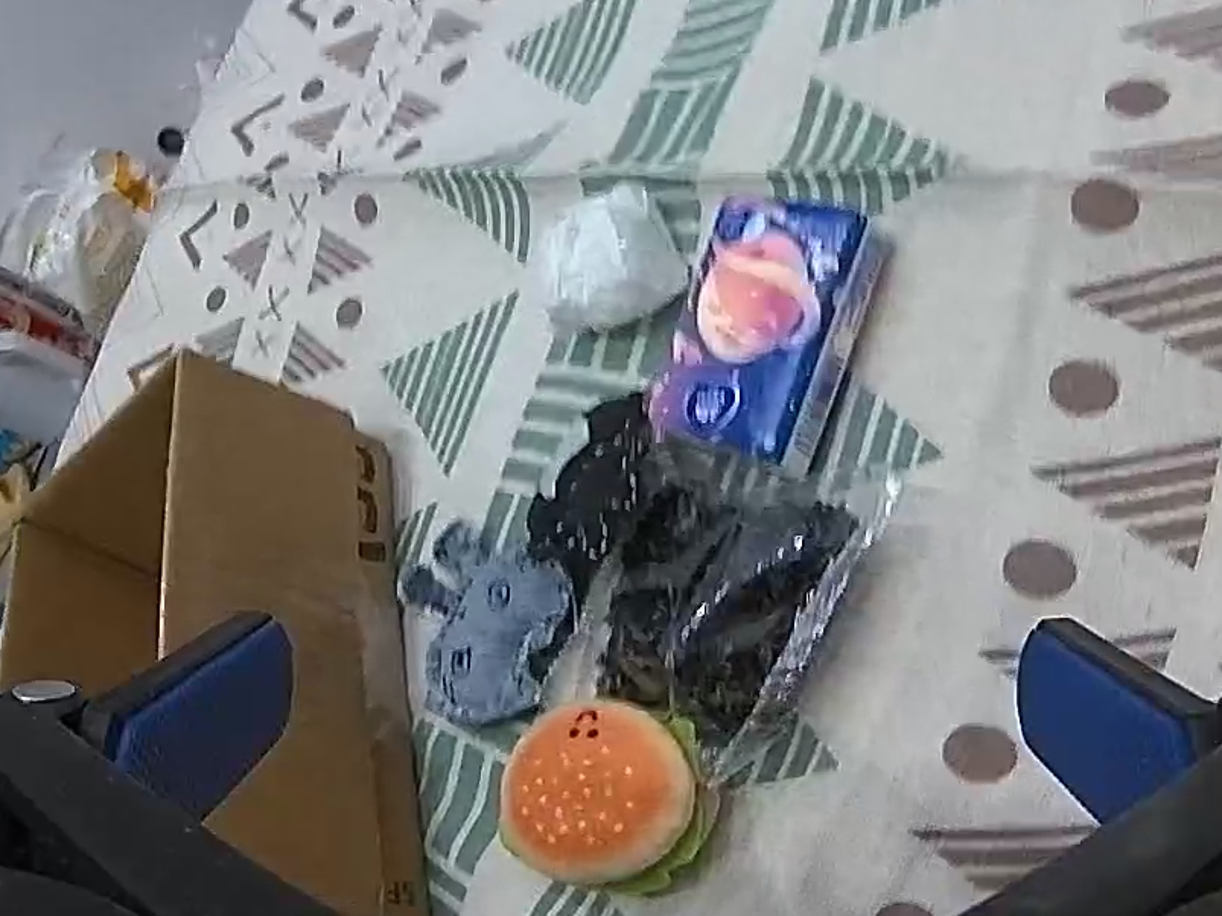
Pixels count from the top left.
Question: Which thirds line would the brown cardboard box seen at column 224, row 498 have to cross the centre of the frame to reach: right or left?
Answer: right

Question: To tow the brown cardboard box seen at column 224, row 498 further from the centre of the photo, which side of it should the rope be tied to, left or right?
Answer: left

